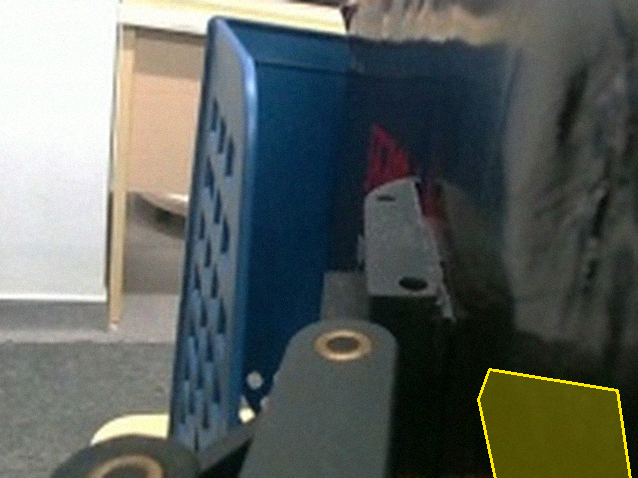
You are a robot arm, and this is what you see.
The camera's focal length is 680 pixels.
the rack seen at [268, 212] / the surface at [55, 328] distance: 1.43 m
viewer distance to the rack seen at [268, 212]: 0.24 m
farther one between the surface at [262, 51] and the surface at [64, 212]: The surface at [64, 212]
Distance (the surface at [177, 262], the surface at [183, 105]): 0.60 m
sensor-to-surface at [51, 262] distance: 1.49 m
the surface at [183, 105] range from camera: 1.42 m
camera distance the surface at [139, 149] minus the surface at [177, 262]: -0.46 m
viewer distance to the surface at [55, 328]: 1.55 m
